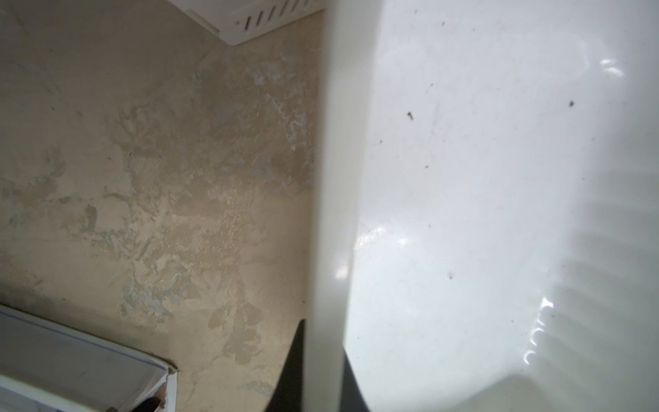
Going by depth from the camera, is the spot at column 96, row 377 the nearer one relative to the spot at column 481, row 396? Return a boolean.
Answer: False
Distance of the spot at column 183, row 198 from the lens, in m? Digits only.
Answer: 0.158
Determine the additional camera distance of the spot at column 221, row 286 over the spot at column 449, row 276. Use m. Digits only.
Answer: 0.045
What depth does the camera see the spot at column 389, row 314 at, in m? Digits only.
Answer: 0.133
